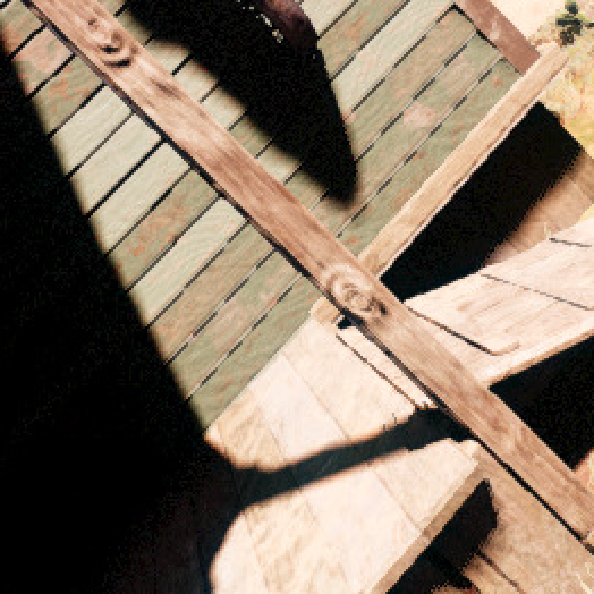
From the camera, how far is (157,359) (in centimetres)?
401

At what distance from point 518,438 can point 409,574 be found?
1.71 ft

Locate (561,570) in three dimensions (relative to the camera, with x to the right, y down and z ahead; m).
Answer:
(0.82, 0.81, 2.51)

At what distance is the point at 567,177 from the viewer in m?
4.48

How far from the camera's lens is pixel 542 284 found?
3.29m

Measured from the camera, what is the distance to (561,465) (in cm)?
248

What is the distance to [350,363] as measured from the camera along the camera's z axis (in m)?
3.38

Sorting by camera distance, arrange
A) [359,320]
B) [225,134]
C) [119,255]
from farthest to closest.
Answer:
[119,255]
[359,320]
[225,134]

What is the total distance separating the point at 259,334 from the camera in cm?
412

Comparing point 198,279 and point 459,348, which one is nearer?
point 459,348

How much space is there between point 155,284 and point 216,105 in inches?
40.2

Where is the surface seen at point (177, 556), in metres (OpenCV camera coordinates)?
(-0.51, 1.05, 3.36)

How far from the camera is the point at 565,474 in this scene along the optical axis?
8.18ft

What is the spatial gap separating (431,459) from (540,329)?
2.60 ft

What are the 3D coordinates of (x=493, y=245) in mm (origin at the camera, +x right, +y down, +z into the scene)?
(1186, -344, 4450)

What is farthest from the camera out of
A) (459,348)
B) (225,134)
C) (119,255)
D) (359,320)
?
(119,255)

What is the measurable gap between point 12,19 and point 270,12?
1350mm

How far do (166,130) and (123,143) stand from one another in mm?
1866

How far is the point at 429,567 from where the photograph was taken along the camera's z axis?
2398 mm

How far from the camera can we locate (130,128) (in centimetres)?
376

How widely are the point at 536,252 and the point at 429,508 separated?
1896 millimetres

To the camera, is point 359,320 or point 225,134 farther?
point 359,320

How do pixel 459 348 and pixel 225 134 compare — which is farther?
pixel 459 348
